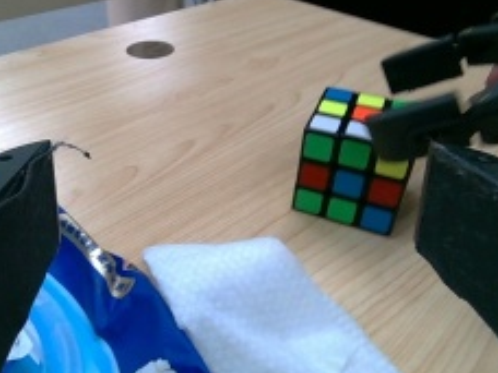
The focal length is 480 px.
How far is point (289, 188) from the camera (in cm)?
29.6
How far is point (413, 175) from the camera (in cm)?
30.6
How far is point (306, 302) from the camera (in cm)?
17.8
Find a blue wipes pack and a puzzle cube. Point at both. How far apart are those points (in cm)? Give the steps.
Blue wipes pack: at (103, 363), depth ~ 17.0 cm
Puzzle cube: at (348, 190), depth ~ 25.7 cm
Difference across the image ~ 13.0 cm
Depth difference = 25.7 - 17.0 = 8.7 cm
Total distance = sqrt(difference across the image**2 + depth difference**2) = sqrt(13.0**2 + 8.7**2) = 15.6 cm
